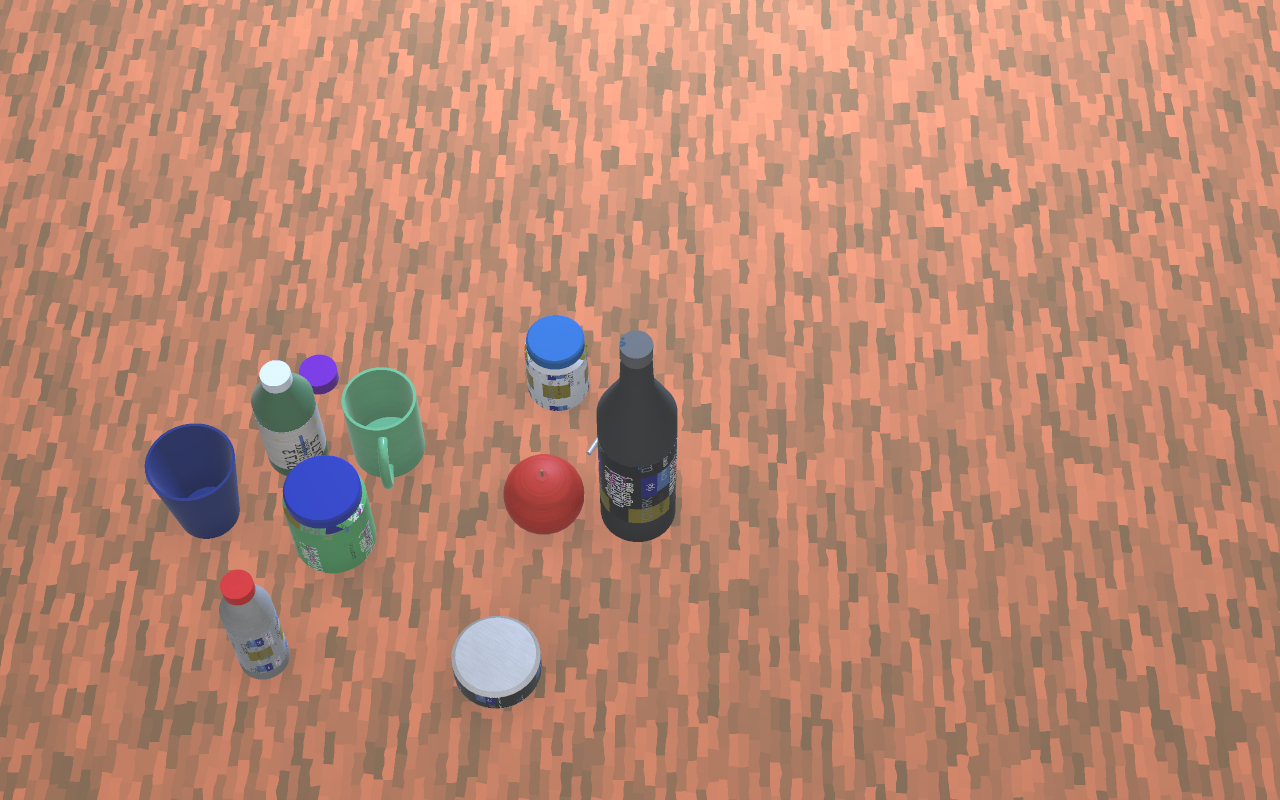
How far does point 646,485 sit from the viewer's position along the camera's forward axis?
1890 millimetres

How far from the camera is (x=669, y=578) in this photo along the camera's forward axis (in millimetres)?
1965

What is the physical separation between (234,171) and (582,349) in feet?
1.669

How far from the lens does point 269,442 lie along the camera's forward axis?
77.91 inches

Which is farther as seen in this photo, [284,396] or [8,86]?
[8,86]

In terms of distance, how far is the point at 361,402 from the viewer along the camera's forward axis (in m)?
2.017

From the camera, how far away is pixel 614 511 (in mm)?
1948

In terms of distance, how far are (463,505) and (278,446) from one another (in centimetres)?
19.4

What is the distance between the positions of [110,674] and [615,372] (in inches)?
23.44

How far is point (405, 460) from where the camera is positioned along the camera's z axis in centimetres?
201.0

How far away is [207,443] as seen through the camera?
77.22 inches

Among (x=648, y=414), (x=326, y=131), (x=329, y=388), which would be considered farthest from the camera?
(x=326, y=131)

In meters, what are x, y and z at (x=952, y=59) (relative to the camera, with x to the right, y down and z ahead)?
(0.366, -0.399, 2.323)

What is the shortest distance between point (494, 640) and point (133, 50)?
905mm

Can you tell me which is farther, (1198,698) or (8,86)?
(8,86)

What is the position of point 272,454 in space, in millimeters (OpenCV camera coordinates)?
(-371, 55, 2000)

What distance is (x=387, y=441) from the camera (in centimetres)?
196.1
